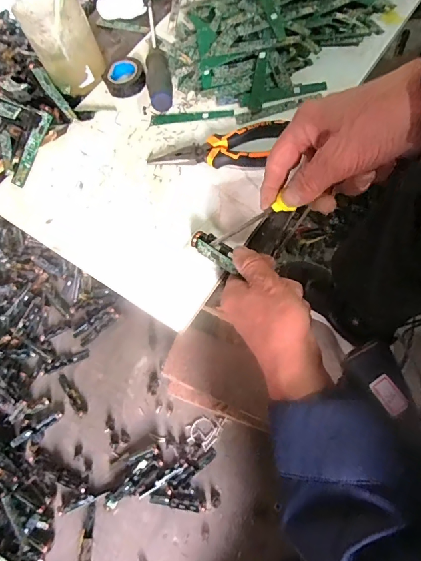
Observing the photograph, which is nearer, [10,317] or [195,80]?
[195,80]

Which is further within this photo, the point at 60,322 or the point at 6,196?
the point at 60,322

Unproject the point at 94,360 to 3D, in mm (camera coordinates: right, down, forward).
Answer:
(-239, 165, 807)

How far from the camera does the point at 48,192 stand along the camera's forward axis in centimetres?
43.8

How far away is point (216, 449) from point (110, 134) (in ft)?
1.81

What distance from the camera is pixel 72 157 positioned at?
0.45 m

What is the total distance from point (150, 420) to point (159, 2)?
0.69 m

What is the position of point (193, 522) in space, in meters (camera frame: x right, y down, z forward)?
(-0.029, 0.408, 0.656)

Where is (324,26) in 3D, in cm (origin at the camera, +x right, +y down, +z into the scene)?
(13.3, -29.4, 45.2)

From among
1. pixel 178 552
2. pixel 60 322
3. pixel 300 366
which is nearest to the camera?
pixel 300 366

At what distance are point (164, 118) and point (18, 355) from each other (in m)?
0.61

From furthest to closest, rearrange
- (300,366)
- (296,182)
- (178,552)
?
(178,552) → (296,182) → (300,366)

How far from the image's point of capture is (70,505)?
68.6cm

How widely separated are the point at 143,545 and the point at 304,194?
2.132 feet

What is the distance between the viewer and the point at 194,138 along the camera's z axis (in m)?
0.44

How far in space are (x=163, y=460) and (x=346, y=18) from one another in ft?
2.36

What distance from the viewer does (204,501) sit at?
26.26 inches

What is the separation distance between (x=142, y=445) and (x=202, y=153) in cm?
54.7

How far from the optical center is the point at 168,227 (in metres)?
0.40

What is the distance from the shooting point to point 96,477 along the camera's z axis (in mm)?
703

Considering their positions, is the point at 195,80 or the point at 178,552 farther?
the point at 178,552

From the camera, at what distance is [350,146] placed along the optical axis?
254 mm

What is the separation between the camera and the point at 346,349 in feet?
2.35
